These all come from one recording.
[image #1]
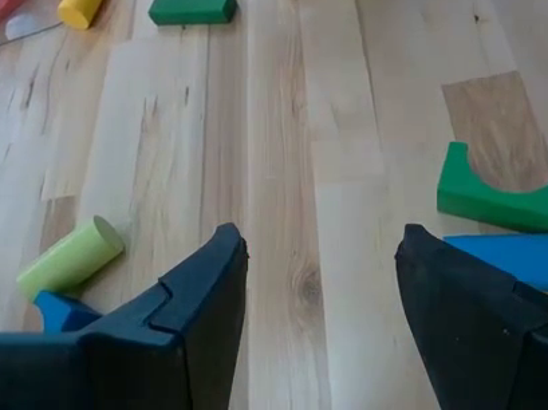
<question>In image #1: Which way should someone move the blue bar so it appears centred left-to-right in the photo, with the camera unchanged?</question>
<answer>left</answer>
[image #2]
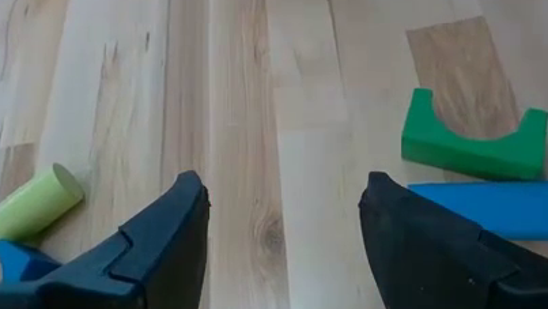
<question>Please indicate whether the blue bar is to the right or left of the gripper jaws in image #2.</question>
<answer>right</answer>
